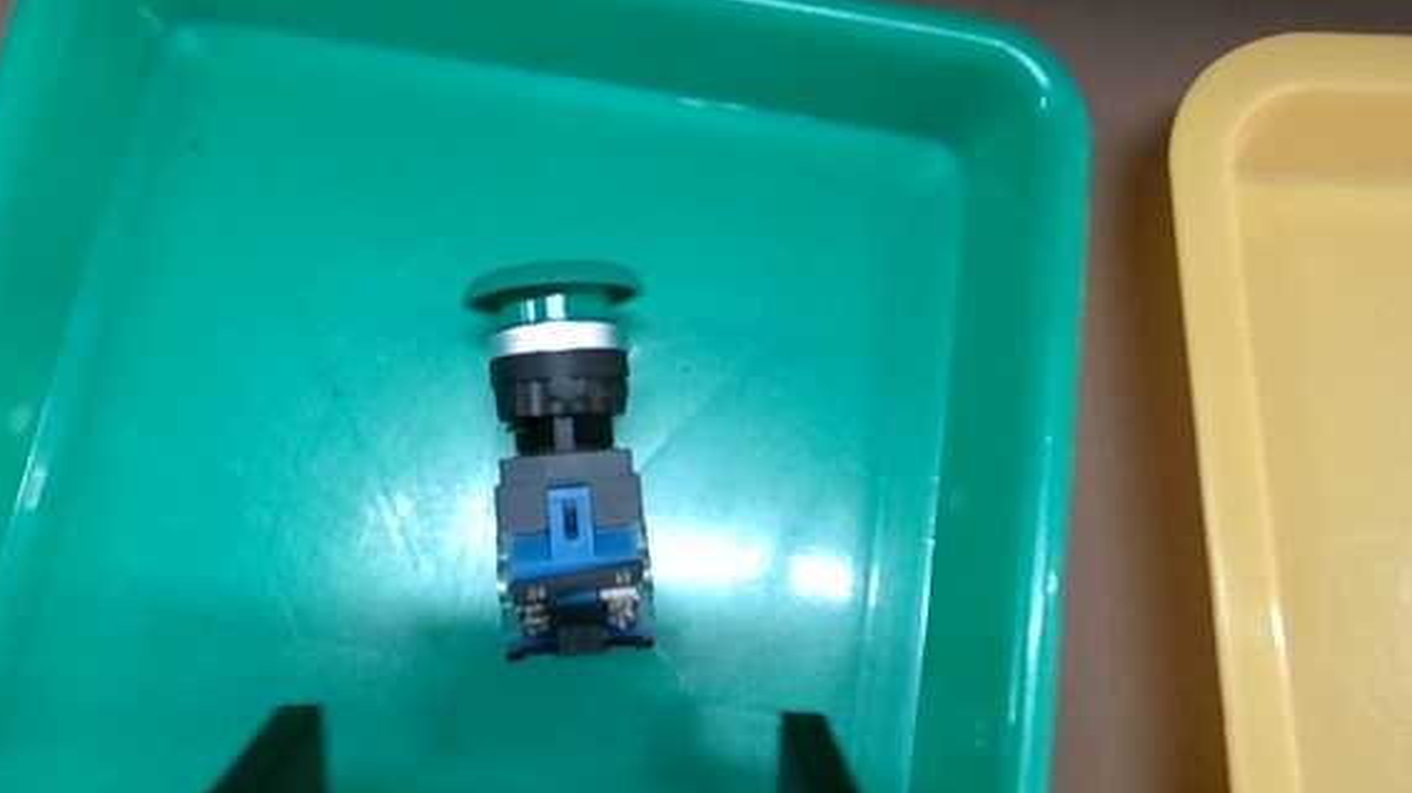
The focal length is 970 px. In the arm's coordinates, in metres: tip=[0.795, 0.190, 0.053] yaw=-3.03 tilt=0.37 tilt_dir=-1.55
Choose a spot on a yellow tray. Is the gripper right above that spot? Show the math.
Yellow tray: pixel (1295, 133)
Spot straight below the gripper: (564, 726)
Gap right in the picture ~ 0.182 m
Gap up in the picture ~ 0.139 m
Picture right, in the arm's axes = (cos(yaw), sin(yaw)) = (cos(-3.03), sin(-3.03)) = (-0.994, -0.111)
Picture up, in the arm's axes = (-sin(yaw), cos(yaw)) = (0.111, -0.994)
Move = gap right * picture right + gap up * picture up = 0.182 * (-0.994, -0.111) + 0.139 * (0.111, -0.994) = (-0.165, -0.158) m
Goal = tip + move = (0.795, 0.190) + (-0.165, -0.158) = (0.630, 0.032) m
Length of the move = sqrt((-0.165)**2 + (-0.158)**2) = 0.228 m
Lined up (within 0.02 m)? 0.228 >= 0.02, so no
